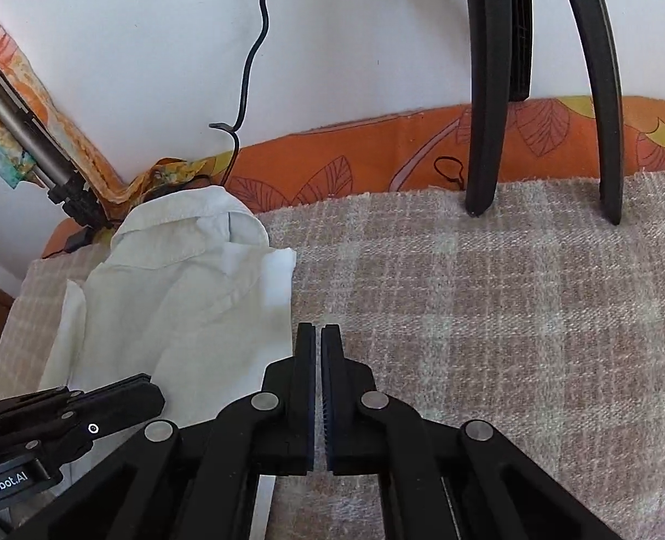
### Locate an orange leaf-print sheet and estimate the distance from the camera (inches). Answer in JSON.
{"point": [556, 143], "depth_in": 5.9}

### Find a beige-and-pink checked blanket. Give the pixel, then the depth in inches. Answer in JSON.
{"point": [556, 340], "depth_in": 4.1}

